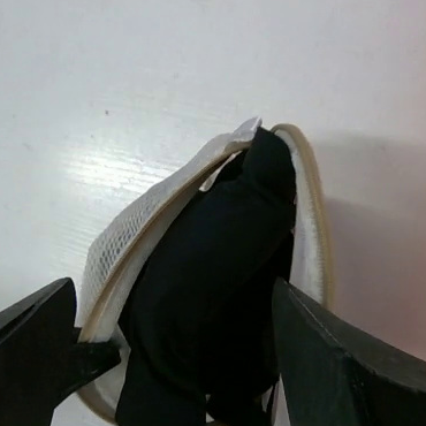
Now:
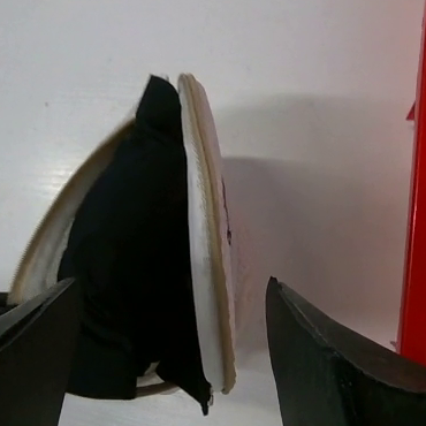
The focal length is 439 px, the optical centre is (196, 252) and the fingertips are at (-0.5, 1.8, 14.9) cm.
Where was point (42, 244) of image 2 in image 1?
[118, 283]
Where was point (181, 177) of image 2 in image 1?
[280, 235]
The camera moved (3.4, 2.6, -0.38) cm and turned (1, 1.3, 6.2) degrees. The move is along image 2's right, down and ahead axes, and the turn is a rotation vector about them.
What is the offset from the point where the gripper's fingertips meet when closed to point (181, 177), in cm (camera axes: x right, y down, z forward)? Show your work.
Same point in image 1: (280, 235)
Lens distortion: small
Without the rotation = (280, 235) rotated by (-1, -1.3, -6.2) degrees = (268, 234)
Shift in x = 268 − 181 = 87 px
Pixels from centre = 268 − 196 = 72 px
Depth = (focal length × move right − pixels from centre × move ahead) / shift = (439 × 3.4 − 72 × (-0.38)) / 87 = (1492.6 − (-27.36)) / 87 = 1519.96 / 87 = 17.5 cm
Right of the camera = (x − centre x) × depth / focal length = (181 − 196) × 17.5 / 439 = -0.6 cm
Down from the camera = (y − centre y) × depth / focal length = (177 − 252) × 17.5 / 439 = -3.0 cm
From the fingertips = (right, down, depth) − fingertips = (-0.6, -3.0, 17.5) − (-0.5, 1.8, 14.9) = (-0.1, -4.8, 2.6) cm
Between the fingers? no
